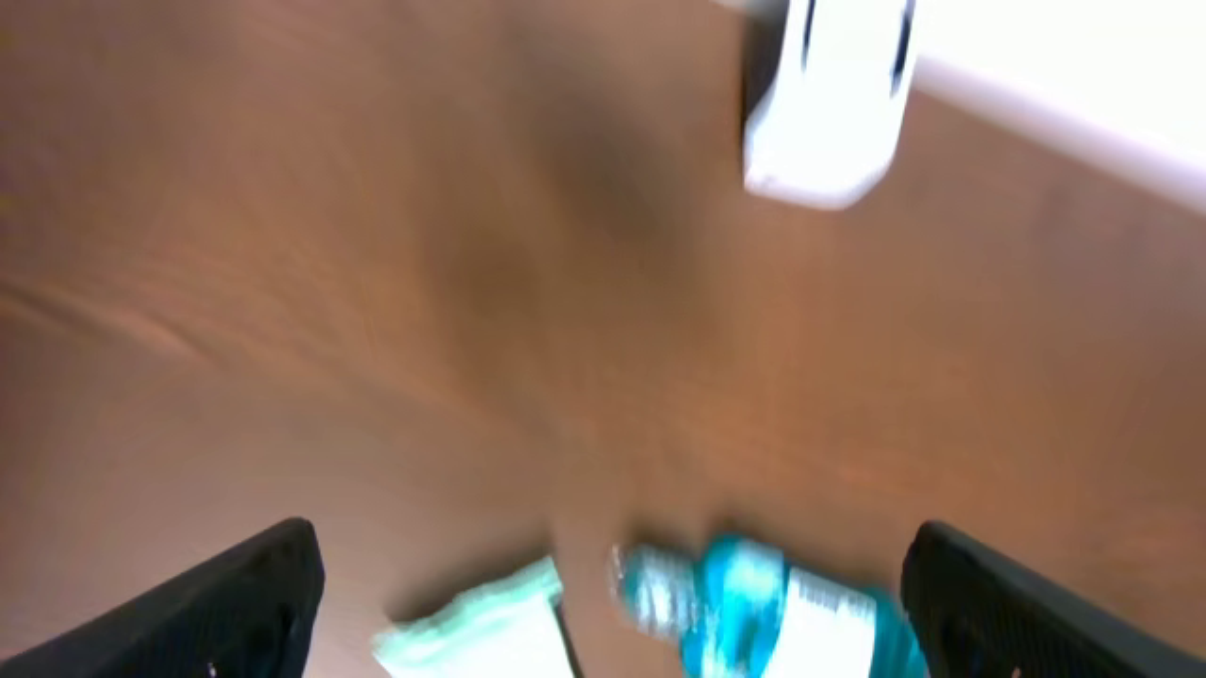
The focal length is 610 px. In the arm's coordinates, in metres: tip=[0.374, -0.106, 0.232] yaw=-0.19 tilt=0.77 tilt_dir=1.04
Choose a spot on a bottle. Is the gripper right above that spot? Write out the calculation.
Bottle: pixel (782, 603)
Where the gripper would land: (459, 517)
Error right in the picture ≈ 0.171 m
Error up in the picture ≈ -0.044 m
Picture right, in the arm's axes = (cos(yaw), sin(yaw)) = (cos(-0.19), sin(-0.19)) = (0.982, -0.189)
Picture up, in the arm's axes = (-sin(yaw), cos(yaw)) = (0.189, 0.982)
Move = error right · picture right + error up · picture up = 0.171 · (0.982, -0.189) + (-0.044) · (0.189, 0.982) = (0.160, -0.076) m
Target = tip + move = (0.374, -0.106) + (0.160, -0.076) = (0.534, -0.182) m
Distance to move = √(0.160² + (-0.076)²) = 0.177 m
Lined up (within 0.02 m)? 0.177 ≥ 0.02, so no
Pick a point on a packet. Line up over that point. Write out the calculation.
Packet: pixel (481, 622)
Where the gripper would land: (459, 517)
Error right in the picture ≈ 0.014 m
Error up in the picture ≈ -0.050 m
Picture right, in the arm's axes = (cos(yaw), sin(yaw)) = (cos(-0.19), sin(-0.19)) = (0.982, -0.189)
Picture up, in the arm's axes = (-sin(yaw), cos(yaw)) = (0.189, 0.982)
Move = error right · picture right + error up · picture up = 0.014 · (0.982, -0.189) + (-0.050) · (0.189, 0.982) = (0.004, -0.052) m
Target = tip + move = (0.374, -0.106) + (0.004, -0.052) = (0.378, -0.158) m
Distance to move = √(0.004² + (-0.052)²) = 0.052 m
Lined up before moving (within 0.02 m)? 0.052 ≥ 0.02, so no
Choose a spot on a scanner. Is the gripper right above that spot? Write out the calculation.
Scanner: pixel (830, 95)
Where the gripper would land: (459, 517)
Error right in the picture ≈ 0.198 m
Error up in the picture ≈ 0.251 m
Picture right, in the arm's axes = (cos(yaw), sin(yaw)) = (cos(-0.19), sin(-0.19)) = (0.982, -0.189)
Picture up, in the arm's axes = (-sin(yaw), cos(yaw)) = (0.189, 0.982)
Move = error right · picture right + error up · picture up = 0.198 · (0.982, -0.189) + 0.251 · (0.189, 0.982) = (0.242, 0.209) m
Target = tip + move = (0.374, -0.106) + (0.242, 0.209) = (0.616, 0.103) m
Distance to move = √(0.242² + 0.209²) = 0.320 m
Lined up (within 0.02 m)? 0.320 ≥ 0.02, so no
